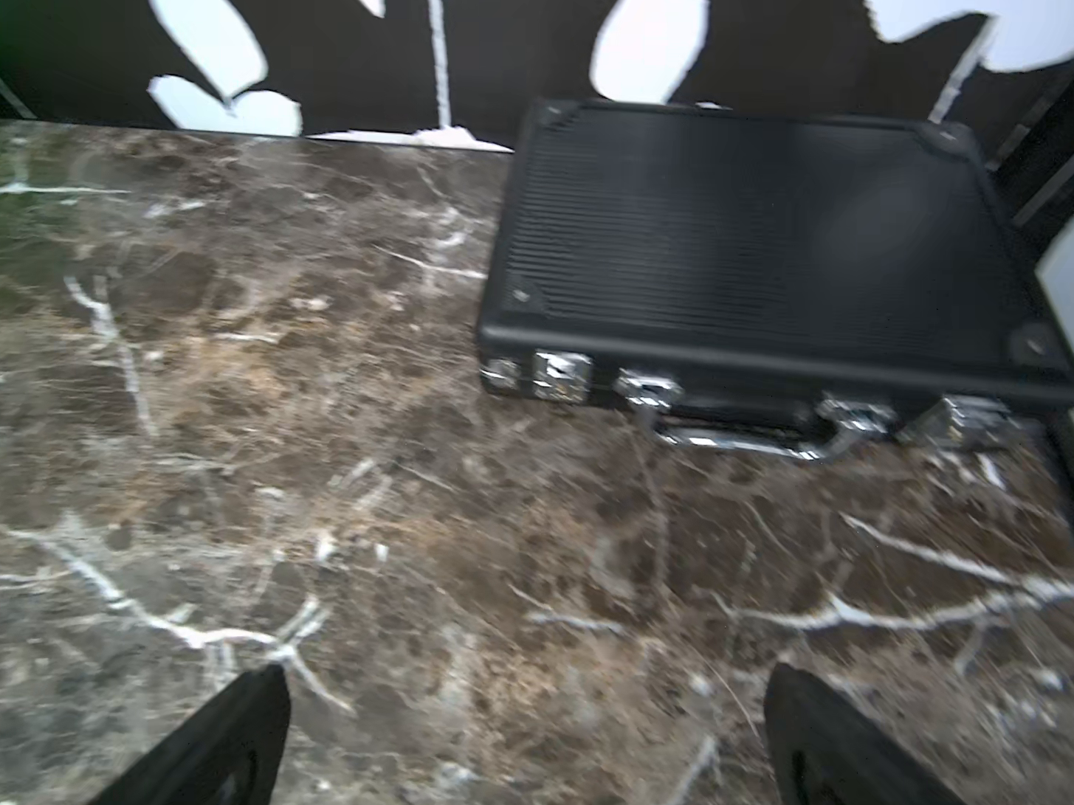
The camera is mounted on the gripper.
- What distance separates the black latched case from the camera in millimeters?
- 274 mm
